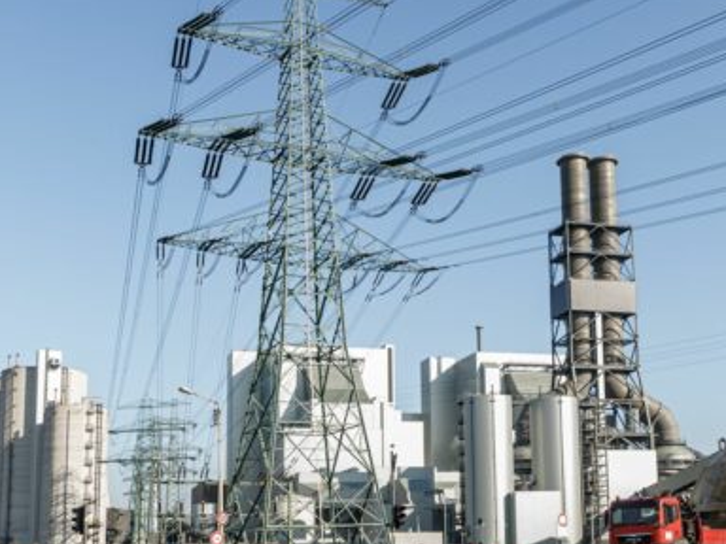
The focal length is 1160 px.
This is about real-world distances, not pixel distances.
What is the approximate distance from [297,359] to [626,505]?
18499mm

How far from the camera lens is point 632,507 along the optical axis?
43.8 m

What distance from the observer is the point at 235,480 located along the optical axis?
57146 millimetres

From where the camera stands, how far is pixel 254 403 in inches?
2165

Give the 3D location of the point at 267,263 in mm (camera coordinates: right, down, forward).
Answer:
(-4533, -403, 55699)

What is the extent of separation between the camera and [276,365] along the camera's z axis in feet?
171

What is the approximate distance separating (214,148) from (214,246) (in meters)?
8.57

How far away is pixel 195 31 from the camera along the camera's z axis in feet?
166

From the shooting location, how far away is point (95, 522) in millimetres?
37504

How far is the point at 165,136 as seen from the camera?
178 ft

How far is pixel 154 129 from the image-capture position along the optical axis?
5390cm

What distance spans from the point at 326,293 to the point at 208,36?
41.3 ft

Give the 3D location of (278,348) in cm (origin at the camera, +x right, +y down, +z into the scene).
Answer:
(-380, 347, 5290)

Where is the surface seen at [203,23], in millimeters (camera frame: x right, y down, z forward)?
(-6851, -10683, 50546)

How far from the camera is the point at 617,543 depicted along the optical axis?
43.8m
